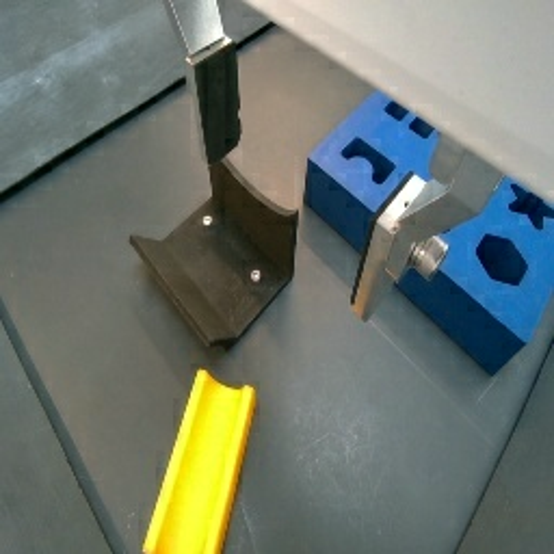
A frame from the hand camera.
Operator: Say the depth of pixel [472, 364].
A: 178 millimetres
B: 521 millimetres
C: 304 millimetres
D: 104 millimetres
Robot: C
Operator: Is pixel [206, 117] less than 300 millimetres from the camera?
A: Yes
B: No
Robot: A
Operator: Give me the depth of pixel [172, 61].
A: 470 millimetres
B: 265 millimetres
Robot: A
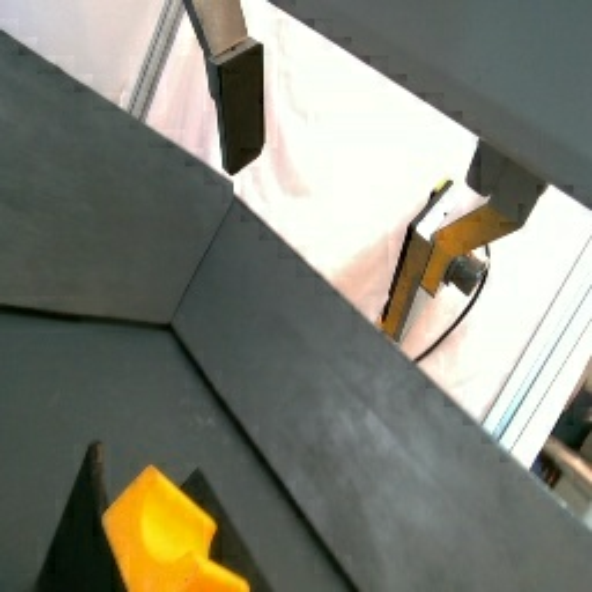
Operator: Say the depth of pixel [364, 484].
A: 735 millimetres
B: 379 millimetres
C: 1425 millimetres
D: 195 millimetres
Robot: B
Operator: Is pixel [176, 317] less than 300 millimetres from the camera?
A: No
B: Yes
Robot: A
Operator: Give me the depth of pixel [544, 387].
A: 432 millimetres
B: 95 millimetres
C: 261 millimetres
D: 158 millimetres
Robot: A
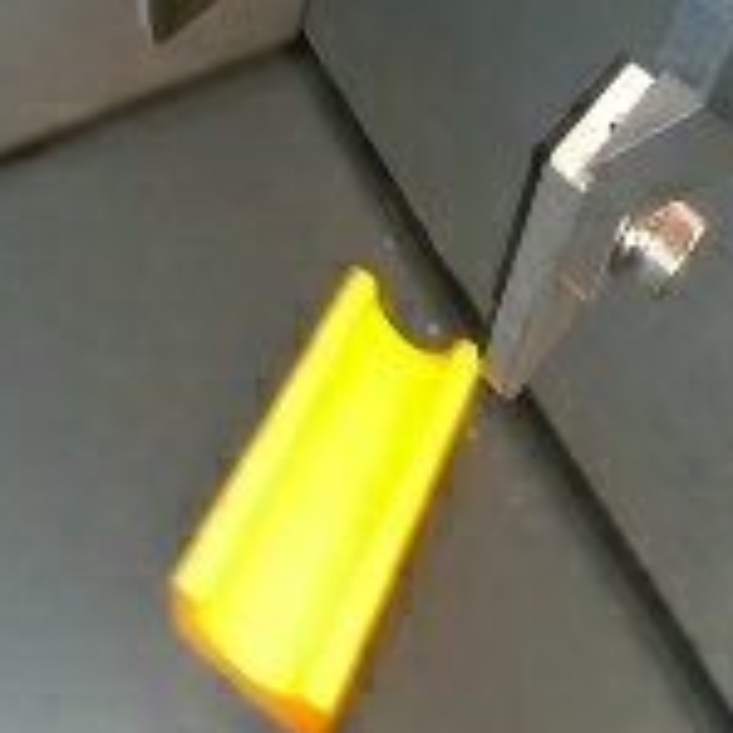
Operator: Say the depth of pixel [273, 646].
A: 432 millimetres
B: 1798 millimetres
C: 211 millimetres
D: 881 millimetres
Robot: C
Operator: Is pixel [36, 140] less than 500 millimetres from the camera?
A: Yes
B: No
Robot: A
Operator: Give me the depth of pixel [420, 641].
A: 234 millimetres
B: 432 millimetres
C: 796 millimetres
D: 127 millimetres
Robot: A
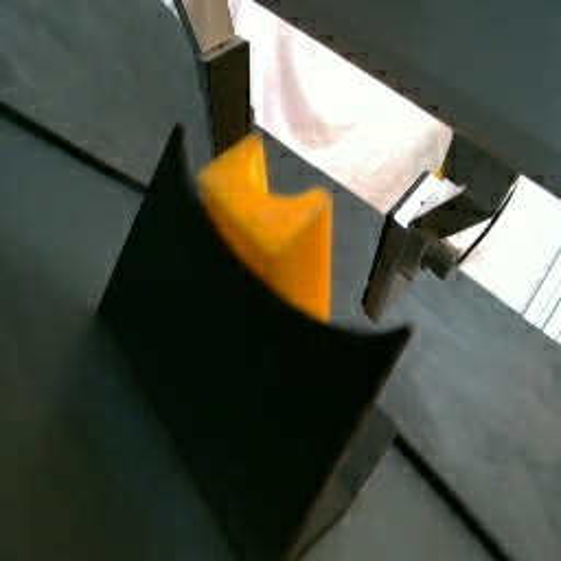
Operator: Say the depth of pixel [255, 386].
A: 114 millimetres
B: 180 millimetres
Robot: A
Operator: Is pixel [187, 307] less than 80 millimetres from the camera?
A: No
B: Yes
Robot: A
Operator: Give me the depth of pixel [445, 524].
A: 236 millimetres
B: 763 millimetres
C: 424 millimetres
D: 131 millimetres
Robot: A
